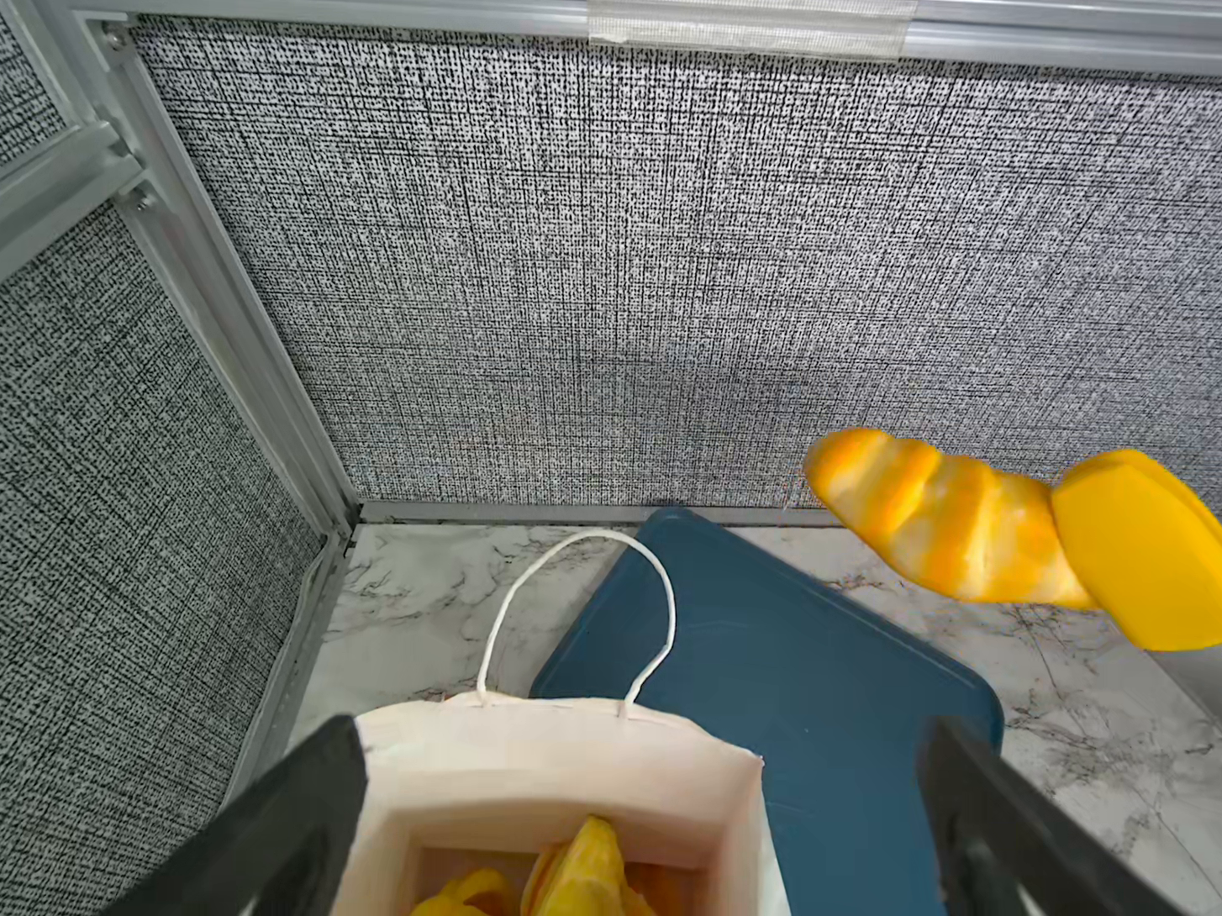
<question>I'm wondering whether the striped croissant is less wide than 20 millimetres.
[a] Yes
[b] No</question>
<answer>[b] No</answer>
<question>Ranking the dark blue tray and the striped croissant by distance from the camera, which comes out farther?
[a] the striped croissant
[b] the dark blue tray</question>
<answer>[b] the dark blue tray</answer>
